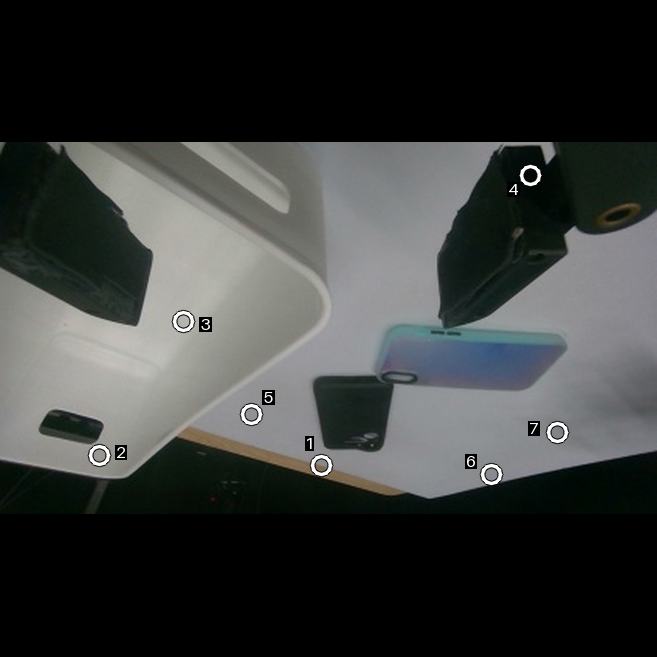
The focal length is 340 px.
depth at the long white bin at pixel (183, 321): 10.3 inches
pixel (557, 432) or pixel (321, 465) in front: pixel (557, 432)
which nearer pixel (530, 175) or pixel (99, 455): pixel (530, 175)
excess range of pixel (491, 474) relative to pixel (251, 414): 6.0 inches
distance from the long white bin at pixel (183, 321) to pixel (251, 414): 6.4 inches
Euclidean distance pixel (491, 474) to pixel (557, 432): 6.4 inches
